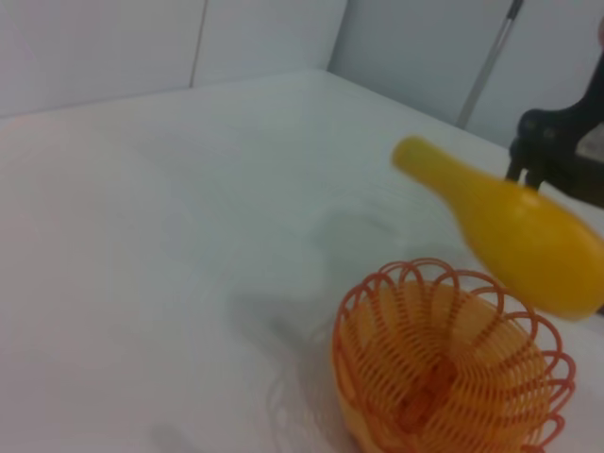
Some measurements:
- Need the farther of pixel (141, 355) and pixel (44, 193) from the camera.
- Pixel (44, 193).
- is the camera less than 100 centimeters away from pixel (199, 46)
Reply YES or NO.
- YES.
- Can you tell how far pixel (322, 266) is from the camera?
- 43.4 centimeters.
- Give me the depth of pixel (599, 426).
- 36.2 centimeters.
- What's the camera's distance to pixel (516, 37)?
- 84.0 centimeters.
